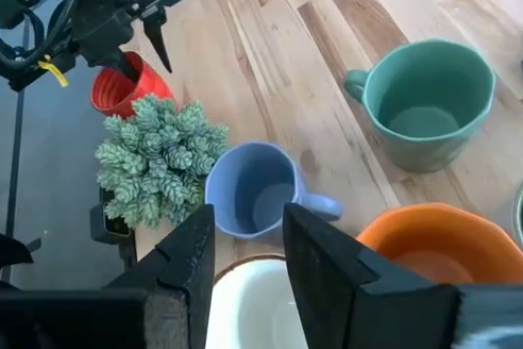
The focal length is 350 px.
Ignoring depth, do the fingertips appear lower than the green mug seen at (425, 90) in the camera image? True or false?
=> true
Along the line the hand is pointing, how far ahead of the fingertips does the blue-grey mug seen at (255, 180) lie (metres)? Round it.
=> 0.24 metres
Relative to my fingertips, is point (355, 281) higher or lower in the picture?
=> lower
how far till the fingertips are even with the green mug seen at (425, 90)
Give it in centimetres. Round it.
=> 23 centimetres
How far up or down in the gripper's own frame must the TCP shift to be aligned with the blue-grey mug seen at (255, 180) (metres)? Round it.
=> down: 0.10 metres
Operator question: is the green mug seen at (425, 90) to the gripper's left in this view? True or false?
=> false
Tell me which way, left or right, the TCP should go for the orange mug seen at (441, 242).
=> right
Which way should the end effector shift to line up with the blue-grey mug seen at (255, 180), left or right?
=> right
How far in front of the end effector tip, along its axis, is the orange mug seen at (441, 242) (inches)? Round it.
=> 4 inches
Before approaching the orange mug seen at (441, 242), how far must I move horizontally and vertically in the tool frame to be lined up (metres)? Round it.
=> right: 0.14 metres and down: 0.08 metres
